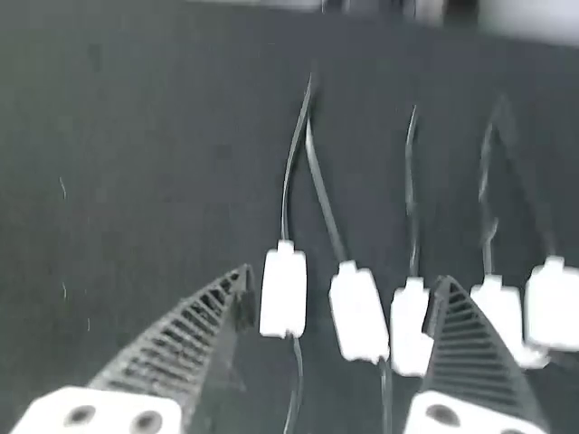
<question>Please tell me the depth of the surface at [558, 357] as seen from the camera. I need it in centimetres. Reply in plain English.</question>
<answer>28.5 centimetres, roughly.</answer>
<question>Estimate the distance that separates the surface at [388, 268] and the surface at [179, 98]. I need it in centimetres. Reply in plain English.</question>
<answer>It comes to 19.9 centimetres.</answer>
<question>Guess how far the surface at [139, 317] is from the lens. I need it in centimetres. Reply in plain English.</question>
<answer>It's roughly 28.5 centimetres from the lens.</answer>
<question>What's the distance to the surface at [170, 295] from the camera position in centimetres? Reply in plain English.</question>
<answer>Depth: 28.8 centimetres.</answer>
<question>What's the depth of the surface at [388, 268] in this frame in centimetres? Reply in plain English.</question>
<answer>Depth: 29.4 centimetres.</answer>
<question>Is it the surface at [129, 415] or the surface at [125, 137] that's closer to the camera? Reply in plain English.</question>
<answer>The surface at [129, 415] is the nearer one.</answer>
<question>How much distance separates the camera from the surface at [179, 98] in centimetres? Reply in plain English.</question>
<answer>Roughly 30.8 centimetres from the viewpoint.</answer>
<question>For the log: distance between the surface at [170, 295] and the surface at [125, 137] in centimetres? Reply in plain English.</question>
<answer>I'd say 12.0 centimetres.</answer>
